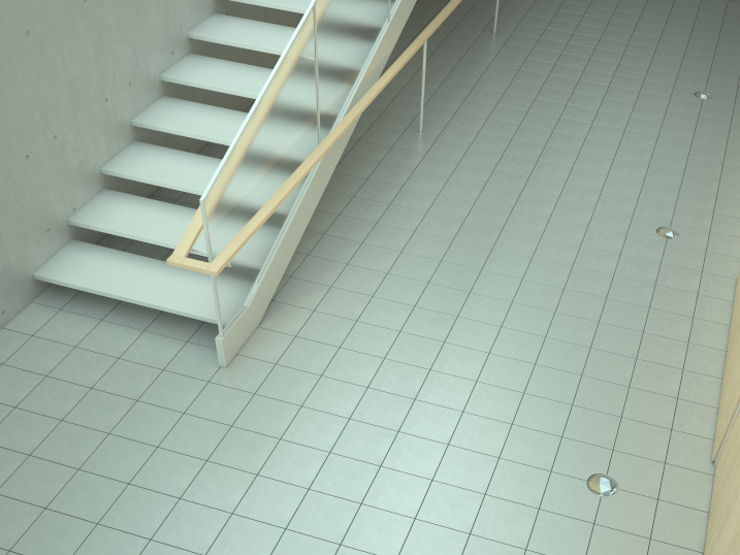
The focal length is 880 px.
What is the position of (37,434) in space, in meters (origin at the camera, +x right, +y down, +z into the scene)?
(-1.98, 0.93, 5.30)

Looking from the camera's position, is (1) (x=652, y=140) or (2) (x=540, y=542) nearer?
(2) (x=540, y=542)

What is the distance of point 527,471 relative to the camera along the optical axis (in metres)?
5.07

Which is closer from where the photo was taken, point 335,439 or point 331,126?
point 335,439

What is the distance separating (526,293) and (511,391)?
3.76 ft

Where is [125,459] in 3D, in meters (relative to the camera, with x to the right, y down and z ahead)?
(-1.43, 1.05, 5.13)

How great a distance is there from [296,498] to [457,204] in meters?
3.54

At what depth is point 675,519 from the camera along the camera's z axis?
4.76 metres

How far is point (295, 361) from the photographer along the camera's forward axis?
592cm

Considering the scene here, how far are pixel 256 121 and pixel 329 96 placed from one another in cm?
118

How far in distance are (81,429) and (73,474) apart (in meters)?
0.37

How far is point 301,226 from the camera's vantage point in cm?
668

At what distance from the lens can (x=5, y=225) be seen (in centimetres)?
610

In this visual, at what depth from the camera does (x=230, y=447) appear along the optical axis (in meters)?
5.23

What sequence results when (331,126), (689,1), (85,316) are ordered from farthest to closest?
(689,1) → (331,126) → (85,316)

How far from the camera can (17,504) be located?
483cm

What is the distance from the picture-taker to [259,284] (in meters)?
6.15

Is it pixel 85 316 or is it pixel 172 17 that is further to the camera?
pixel 172 17

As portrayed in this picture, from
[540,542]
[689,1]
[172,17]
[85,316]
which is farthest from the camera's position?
[689,1]

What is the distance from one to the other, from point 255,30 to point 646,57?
4.77 metres

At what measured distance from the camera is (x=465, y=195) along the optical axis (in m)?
7.82

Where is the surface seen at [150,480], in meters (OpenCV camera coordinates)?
(-1.27, 1.15, 5.00)

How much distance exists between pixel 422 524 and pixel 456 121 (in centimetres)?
514
